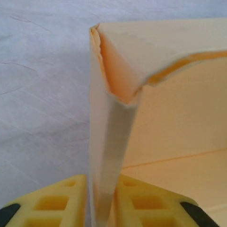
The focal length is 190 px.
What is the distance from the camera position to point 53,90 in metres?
0.165

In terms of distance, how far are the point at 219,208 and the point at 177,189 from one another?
2.9 cm

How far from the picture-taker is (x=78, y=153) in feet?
0.474

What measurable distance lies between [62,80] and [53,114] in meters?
0.035

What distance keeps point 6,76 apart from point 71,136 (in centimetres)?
8.8

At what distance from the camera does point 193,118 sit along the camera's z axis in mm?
134

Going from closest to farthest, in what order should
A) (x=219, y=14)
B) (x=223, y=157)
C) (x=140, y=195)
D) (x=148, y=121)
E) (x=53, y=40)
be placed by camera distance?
(x=140, y=195), (x=148, y=121), (x=223, y=157), (x=53, y=40), (x=219, y=14)

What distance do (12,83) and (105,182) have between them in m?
0.143

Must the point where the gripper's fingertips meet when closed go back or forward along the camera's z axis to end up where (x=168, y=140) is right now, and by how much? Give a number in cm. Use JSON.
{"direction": "forward", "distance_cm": 4.4}

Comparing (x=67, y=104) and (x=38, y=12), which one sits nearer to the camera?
(x=67, y=104)

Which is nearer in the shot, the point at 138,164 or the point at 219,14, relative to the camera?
the point at 138,164

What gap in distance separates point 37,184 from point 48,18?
0.583ft

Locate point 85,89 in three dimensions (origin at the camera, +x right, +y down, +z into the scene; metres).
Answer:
(-0.026, -0.022, 0.169)

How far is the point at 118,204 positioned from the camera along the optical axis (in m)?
0.066

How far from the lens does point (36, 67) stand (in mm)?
174

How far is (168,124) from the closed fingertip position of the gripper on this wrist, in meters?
0.065

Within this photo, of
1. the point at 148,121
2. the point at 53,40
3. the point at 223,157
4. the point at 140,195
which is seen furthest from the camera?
the point at 53,40

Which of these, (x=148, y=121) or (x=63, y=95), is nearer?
(x=148, y=121)

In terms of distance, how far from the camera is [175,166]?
143 millimetres

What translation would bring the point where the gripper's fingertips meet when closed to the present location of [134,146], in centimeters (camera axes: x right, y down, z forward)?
(2.2, -1.3, 3.9)

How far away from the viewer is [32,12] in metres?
0.206

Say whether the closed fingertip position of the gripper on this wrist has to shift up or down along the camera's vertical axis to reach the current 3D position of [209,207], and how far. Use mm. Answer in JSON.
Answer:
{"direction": "down", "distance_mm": 29}

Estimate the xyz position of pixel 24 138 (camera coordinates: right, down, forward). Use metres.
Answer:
(-0.071, 0.020, 0.144)

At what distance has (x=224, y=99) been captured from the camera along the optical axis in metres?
0.134

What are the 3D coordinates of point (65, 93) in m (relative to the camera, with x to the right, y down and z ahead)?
(-0.044, -0.018, 0.166)

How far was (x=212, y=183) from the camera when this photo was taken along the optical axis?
0.140 metres
